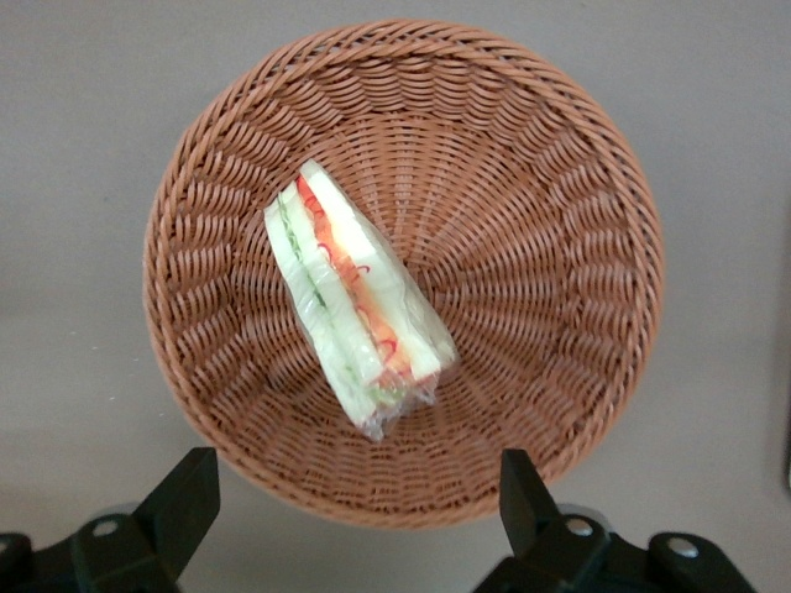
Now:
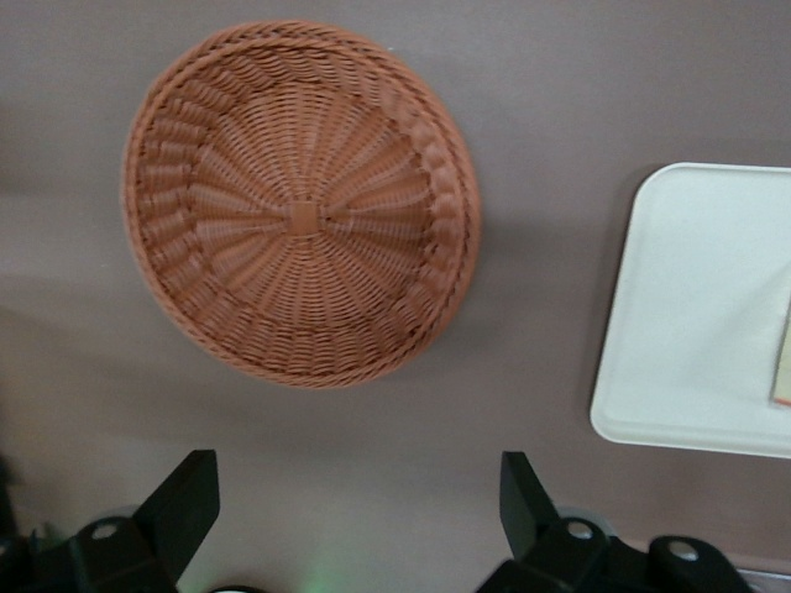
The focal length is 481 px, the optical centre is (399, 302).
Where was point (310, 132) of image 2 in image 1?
[399, 177]
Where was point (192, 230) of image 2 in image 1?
[237, 331]
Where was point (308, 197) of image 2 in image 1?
[405, 262]
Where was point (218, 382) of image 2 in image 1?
[284, 532]
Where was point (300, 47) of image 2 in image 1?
[401, 56]
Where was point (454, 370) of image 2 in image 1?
[605, 460]
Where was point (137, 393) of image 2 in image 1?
hidden
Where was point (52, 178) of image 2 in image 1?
[29, 289]
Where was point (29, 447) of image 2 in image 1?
out of view
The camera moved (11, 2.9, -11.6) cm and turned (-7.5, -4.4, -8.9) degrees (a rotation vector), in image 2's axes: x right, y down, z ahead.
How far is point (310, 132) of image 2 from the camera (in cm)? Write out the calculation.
In image 1: (399, 177)
Lens distortion: small
With the camera's turn undone = (399, 177) rotated by (7.5, 4.4, 8.9) degrees = (462, 111)
Disparity in x = 462 - 310 = 152 px
Pixels from centre = 462 - 399 = 63 px
Depth = (focal length × move right - pixels from centre × move ahead) / disparity = (481 × 11 - 63 × (-11.6)) / 152 = (5291 - (-730.8)) / 152 = 6021.8 / 152 = 39.6 cm
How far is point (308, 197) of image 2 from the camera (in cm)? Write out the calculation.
In image 1: (405, 262)
Lens distortion: small
With the camera's turn undone = (405, 262) rotated by (7.5, 4.4, 8.9) degrees = (454, 202)
Disparity in x = 454 - 308 = 146 px
Pixels from centre = 454 - 399 = 55 px
Depth = (focal length × move right - pixels from centre × move ahead) / disparity = (481 × 11 - 55 × (-11.6)) / 146 = (5291 - (-638)) / 146 = 5929 / 146 = 40.6 cm
